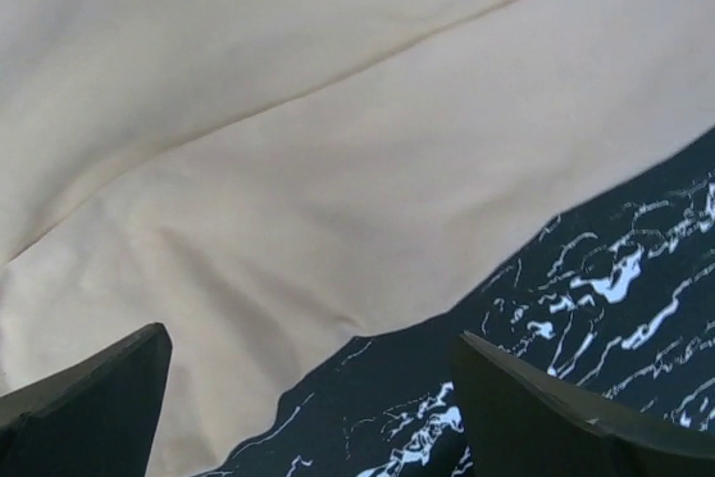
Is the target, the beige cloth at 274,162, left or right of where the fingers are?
Left
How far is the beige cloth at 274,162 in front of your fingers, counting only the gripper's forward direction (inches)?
Approximately 4.1 inches
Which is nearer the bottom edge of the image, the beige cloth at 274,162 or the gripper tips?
The gripper tips
